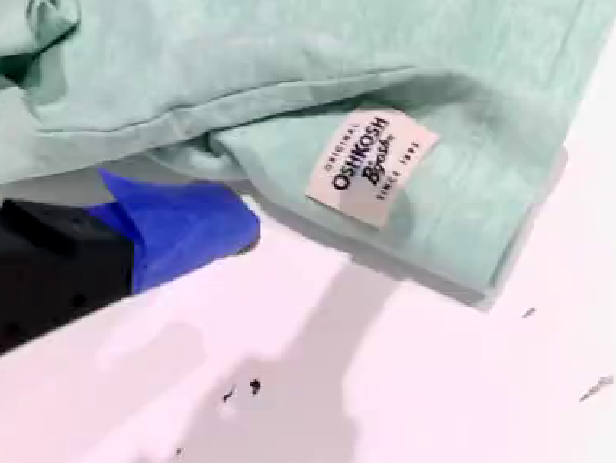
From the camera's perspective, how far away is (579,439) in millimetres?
134

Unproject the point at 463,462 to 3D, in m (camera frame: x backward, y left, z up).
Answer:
(-0.140, -0.031, -0.051)

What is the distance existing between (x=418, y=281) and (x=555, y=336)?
31 millimetres

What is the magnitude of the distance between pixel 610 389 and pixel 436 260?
0.043 metres

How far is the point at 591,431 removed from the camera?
134mm

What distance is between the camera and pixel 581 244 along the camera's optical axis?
14.6cm

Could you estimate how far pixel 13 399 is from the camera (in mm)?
180

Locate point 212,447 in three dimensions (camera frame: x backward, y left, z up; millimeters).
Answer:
(-159, 22, -55)

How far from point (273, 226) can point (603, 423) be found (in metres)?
0.086

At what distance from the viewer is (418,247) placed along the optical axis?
5.84 inches

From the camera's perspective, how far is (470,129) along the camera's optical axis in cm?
14.3

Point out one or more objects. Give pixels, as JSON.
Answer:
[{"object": "label", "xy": [371, 170]}, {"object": "tshirt", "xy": [453, 13]}]

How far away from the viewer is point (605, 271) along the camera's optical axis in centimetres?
14.2

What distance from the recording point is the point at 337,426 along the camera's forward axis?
150 millimetres

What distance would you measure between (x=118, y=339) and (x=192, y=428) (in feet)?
0.106
